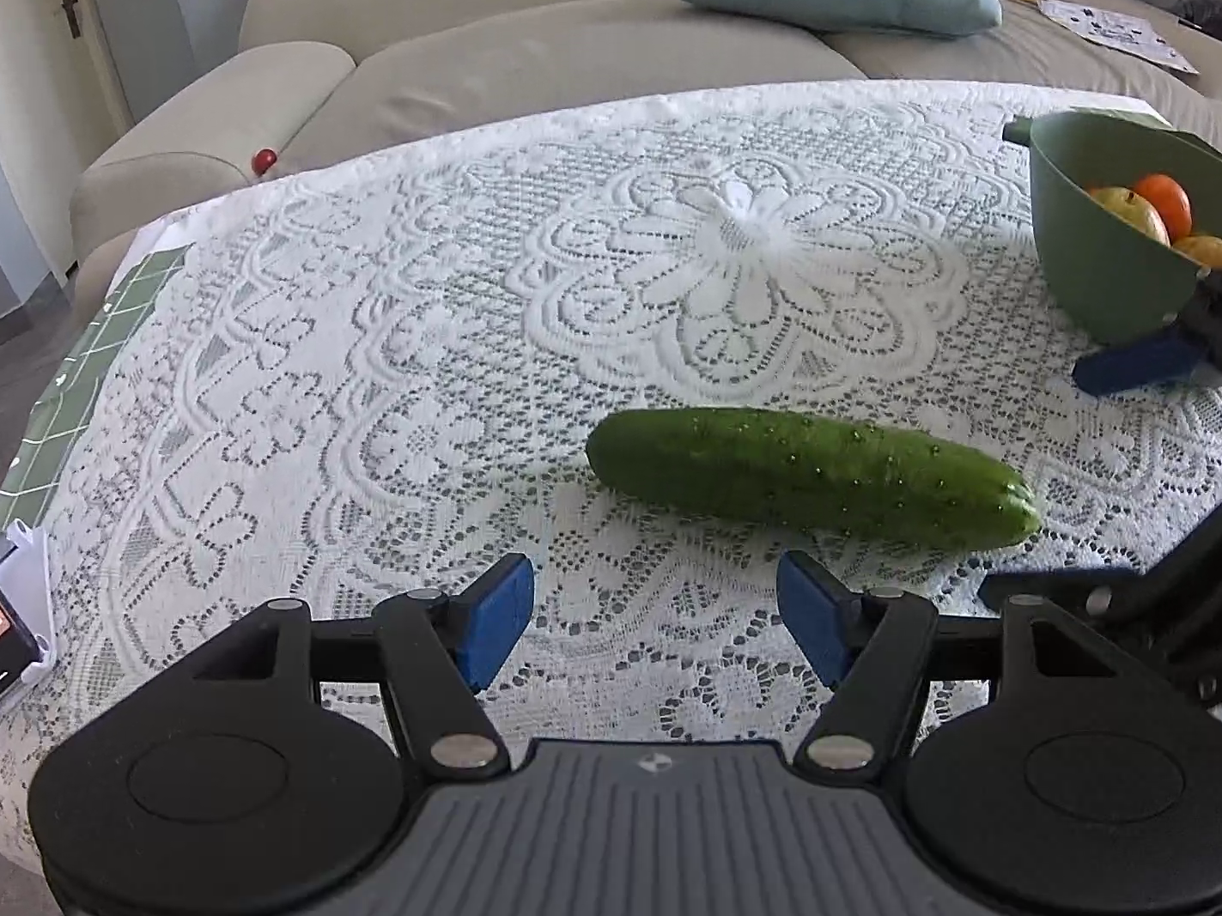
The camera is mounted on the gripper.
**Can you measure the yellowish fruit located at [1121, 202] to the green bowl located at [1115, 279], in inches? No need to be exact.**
roughly 2 in

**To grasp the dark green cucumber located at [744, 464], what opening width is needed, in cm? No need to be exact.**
4 cm, roughly.

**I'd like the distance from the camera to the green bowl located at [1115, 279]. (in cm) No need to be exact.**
That's 23 cm.

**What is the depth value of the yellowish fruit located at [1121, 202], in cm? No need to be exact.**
About 25 cm.

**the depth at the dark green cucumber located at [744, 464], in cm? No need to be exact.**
Roughly 20 cm.

